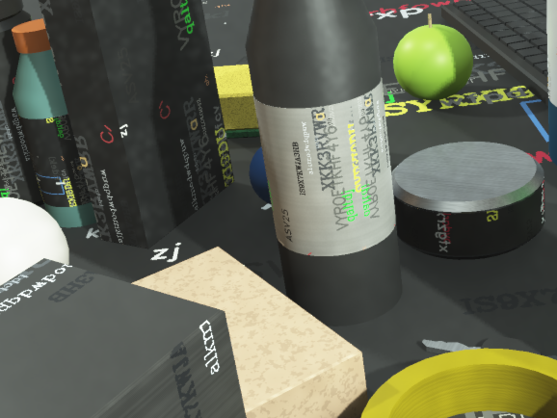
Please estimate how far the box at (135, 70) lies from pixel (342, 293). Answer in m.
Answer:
approximately 0.181 m
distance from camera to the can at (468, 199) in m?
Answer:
approximately 0.462 m
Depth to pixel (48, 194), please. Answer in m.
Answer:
approximately 0.575 m
